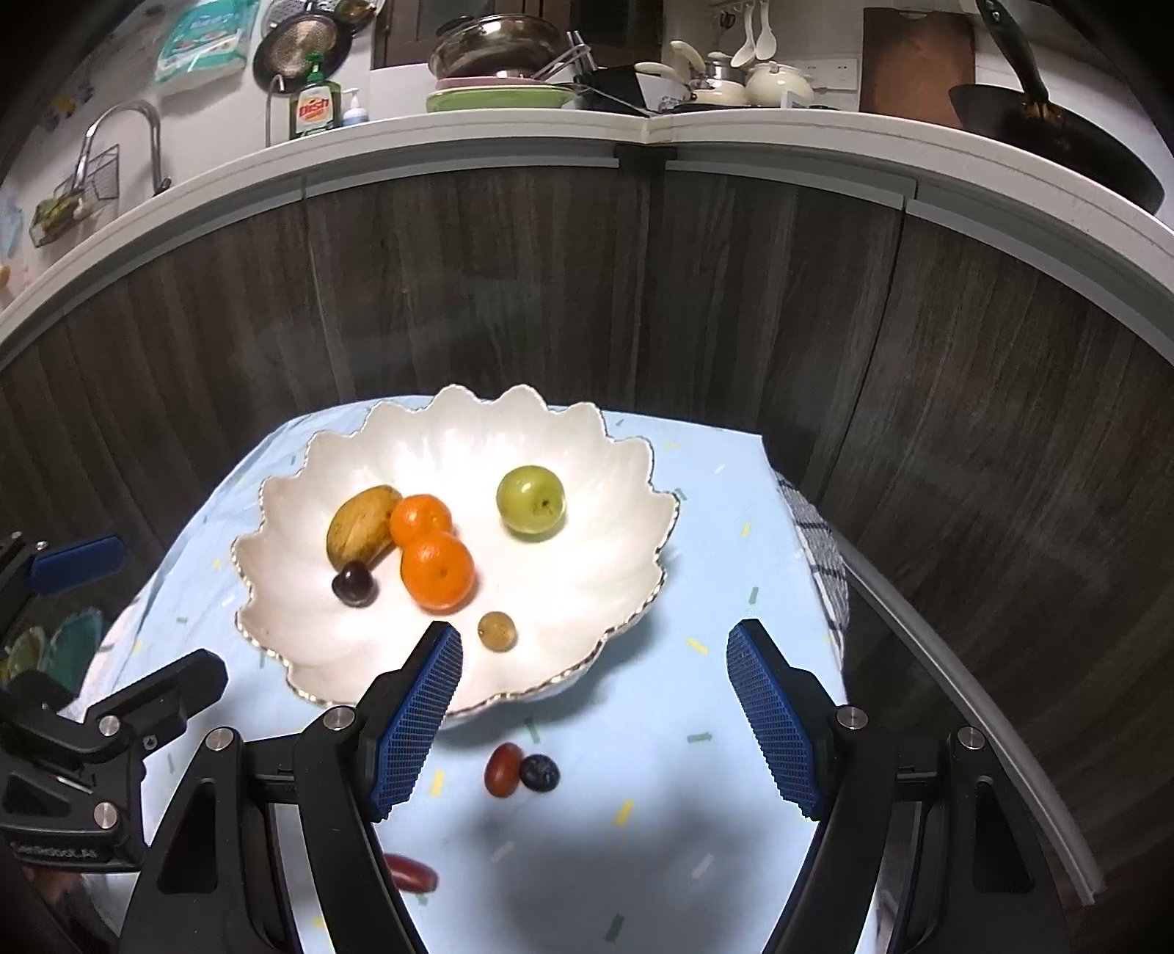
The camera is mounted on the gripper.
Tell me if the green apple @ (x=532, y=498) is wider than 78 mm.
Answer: no
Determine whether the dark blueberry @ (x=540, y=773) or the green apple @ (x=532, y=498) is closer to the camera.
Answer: the dark blueberry
